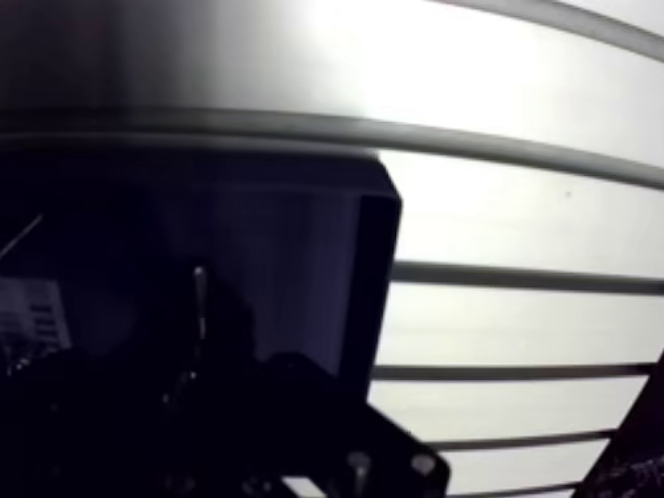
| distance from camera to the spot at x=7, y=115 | 15 centimeters |
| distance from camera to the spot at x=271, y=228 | 17 centimeters |
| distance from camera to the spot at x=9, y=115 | 15 centimeters |
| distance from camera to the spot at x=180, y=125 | 16 centimeters |
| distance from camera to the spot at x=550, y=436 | 25 centimeters |
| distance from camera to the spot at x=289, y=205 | 16 centimeters |
